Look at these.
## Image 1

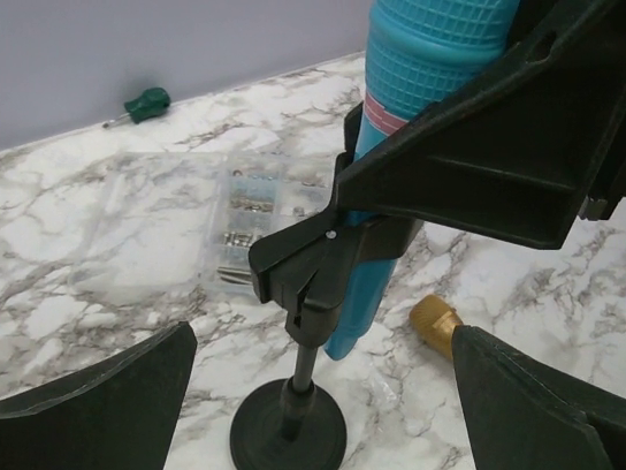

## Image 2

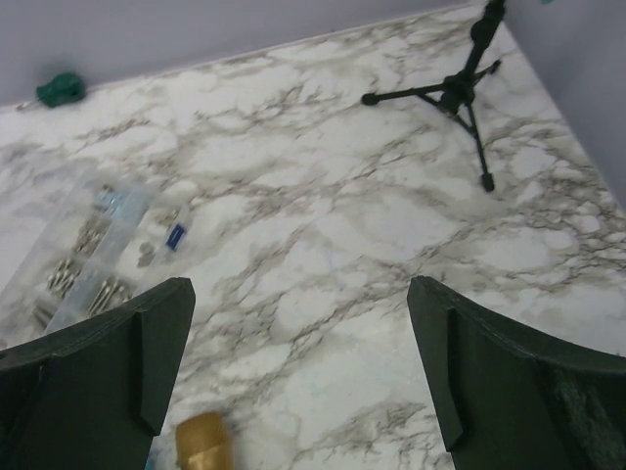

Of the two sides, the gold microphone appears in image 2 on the left.
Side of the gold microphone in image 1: right.
